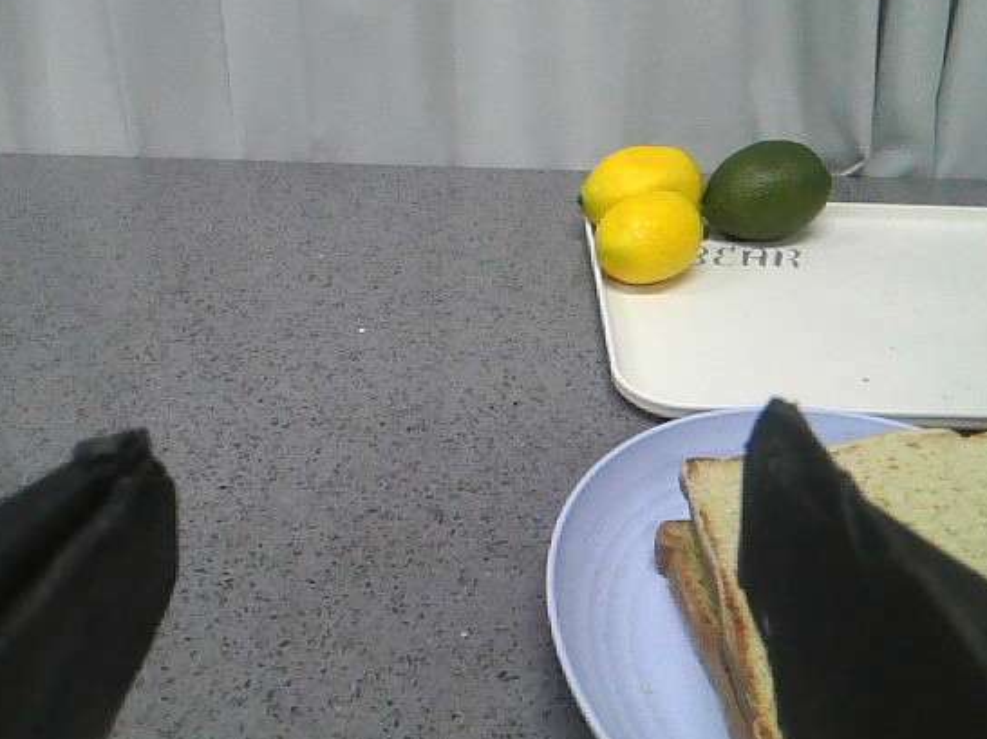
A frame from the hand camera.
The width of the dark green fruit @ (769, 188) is 8.1 cm.
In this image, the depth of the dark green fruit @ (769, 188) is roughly 58.6 cm.
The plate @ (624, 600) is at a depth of 33.1 cm.
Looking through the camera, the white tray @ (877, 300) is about 54.7 cm away.
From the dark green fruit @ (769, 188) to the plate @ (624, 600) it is 34.5 cm.
